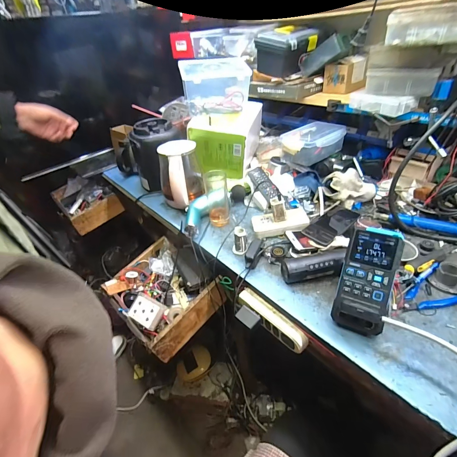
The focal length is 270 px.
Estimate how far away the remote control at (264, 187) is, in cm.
84.2
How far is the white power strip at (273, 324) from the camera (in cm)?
59.3
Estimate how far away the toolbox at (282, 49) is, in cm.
96.0
